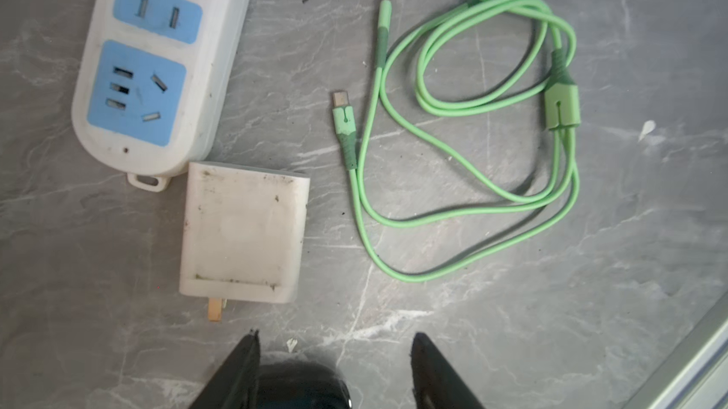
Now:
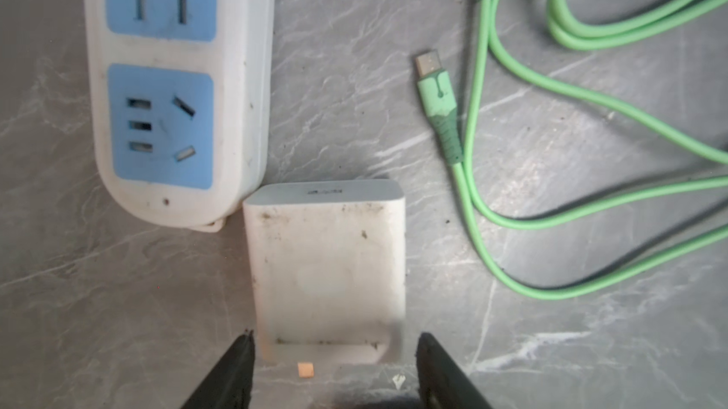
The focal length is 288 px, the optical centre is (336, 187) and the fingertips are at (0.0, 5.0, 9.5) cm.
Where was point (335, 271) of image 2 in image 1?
[251, 223]
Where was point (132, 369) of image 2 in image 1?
[35, 318]
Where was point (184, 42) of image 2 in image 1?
[170, 40]
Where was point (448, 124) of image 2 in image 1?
[349, 141]
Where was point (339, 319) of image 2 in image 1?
[249, 263]
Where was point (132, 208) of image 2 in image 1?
[93, 151]
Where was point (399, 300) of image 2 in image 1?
[296, 254]
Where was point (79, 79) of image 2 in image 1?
[62, 45]
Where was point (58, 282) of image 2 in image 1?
out of view
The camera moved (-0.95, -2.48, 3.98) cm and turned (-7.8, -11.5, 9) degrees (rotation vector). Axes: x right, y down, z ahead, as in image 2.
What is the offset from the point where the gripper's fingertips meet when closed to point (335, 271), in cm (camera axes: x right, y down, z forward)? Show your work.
Same point in image 1: (251, 223)
Lens distortion: small
With the camera's turn undone = (251, 223) rotated by (7.8, 11.5, -9) degrees = (315, 191)
Parallax in y = 191 - 271 = -80 px
Pixels from centre = 191 - 187 = 4 px
Depth = (focal length * move down - pixels from centre * move ahead) / parallax = (288 * (-2.48) - 4 * 3.98) / (-80) = (-714.24 - 15.92) / (-80) = -730.16 / (-80) = 9.1 cm
Right of the camera ≈ 0.0 cm
Down from the camera ≈ 2.5 cm
Offset = (right, down, depth) - fingertips = (0.0, 2.5, 9.1) - (0.0, 5.0, 9.5) = (0.0, -2.5, -0.4) cm
Between the fingers? no
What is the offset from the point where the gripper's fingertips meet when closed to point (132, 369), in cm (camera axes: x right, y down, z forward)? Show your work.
Same point in image 1: (35, 318)
Lens distortion: small
With the camera's turn undone = (35, 318) rotated by (7.8, 11.5, -9) degrees = (163, 290)
Parallax in y = 290 - 369 = -79 px
Pixels from centre = 290 - 187 = 103 px
Depth = (focal length * move down - pixels from centre * move ahead) / parallax = (288 * (-2.48) - 103 * 3.98) / (-79) = (-714.24 - 409.94) / (-79) = -1124.18 / (-79) = 14.2 cm
Right of the camera ≈ -10.1 cm
Down from the camera ≈ 8.4 cm
Offset = (right, down, depth) - fingertips = (-10.1, 8.4, 14.2) - (0.0, 5.0, 9.5) = (-10.1, 3.4, 4.7) cm
Between the fingers? no
